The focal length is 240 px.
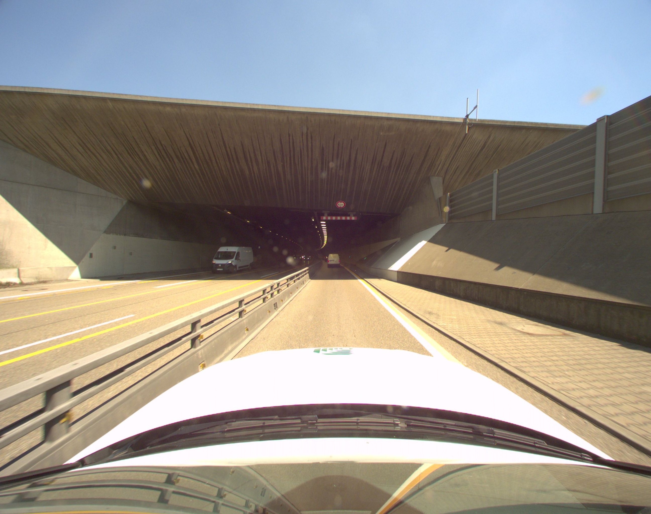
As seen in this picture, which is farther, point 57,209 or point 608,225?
point 57,209

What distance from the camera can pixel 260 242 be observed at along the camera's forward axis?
55.8 m

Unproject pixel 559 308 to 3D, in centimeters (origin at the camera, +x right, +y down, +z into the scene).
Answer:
(529, 121, 560)

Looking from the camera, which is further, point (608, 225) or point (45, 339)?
point (608, 225)

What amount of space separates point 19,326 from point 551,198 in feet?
49.9

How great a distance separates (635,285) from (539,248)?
2.86 meters

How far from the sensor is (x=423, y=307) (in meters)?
7.17

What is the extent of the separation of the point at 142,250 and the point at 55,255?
579 centimetres

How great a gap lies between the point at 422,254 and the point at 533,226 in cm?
568

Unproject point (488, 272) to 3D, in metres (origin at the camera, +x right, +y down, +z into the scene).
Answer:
(5.28, 0.56, 8.13)

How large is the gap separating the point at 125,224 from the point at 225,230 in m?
17.7

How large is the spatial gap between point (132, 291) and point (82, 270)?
7998 millimetres

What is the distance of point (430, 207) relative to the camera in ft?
53.9

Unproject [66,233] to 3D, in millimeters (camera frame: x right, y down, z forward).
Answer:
(-16786, -1366, 15525)

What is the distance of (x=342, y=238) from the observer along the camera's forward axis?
150ft

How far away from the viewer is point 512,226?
9.23 m

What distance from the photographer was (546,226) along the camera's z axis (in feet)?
25.5

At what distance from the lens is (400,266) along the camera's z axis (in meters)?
14.6

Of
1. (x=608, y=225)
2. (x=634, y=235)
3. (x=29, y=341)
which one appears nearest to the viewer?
(x=29, y=341)

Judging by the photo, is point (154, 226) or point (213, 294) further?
point (154, 226)

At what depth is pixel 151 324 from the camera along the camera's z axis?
5692 millimetres

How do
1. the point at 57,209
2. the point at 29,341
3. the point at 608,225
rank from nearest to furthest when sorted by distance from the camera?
the point at 29,341 < the point at 608,225 < the point at 57,209

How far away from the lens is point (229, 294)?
1005 centimetres
